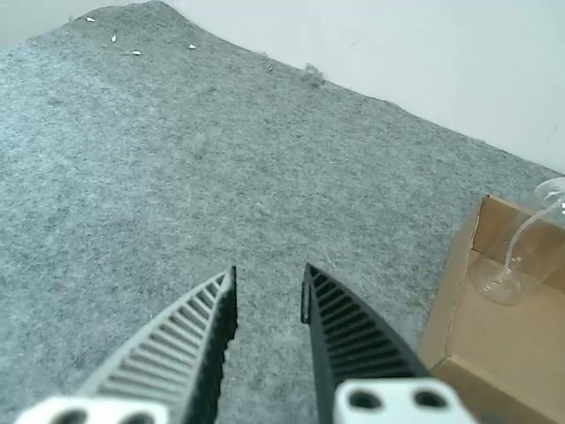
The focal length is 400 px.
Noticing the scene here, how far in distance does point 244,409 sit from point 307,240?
0.457 feet

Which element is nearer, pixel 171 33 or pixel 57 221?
pixel 57 221

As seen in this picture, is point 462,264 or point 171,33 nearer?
point 462,264

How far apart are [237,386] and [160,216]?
0.14m

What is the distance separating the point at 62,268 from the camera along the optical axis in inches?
10.62

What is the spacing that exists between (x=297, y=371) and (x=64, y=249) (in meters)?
0.18

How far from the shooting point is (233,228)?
0.32 m

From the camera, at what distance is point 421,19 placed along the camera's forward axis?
439mm

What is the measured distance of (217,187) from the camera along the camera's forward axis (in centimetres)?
34.4

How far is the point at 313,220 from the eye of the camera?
1.122 feet

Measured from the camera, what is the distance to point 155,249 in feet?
0.95

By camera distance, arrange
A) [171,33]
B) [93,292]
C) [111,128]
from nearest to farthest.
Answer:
[93,292] < [111,128] < [171,33]

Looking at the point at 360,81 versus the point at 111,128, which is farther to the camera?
the point at 360,81

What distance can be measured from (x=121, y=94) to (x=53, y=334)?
0.839ft

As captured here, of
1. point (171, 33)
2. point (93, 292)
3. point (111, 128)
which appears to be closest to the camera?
point (93, 292)

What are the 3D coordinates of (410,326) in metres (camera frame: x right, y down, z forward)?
(0.095, 0.081, 0.292)

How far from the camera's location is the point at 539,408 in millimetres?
213

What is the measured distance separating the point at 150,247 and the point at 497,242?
10.90 inches

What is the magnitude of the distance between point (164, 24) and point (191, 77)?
12.7cm

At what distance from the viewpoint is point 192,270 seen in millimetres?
286

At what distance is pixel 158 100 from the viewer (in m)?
0.41

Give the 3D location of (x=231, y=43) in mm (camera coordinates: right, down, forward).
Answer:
(-69, -240, 557)

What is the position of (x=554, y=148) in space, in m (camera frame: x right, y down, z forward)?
(0.307, -0.075, 0.448)
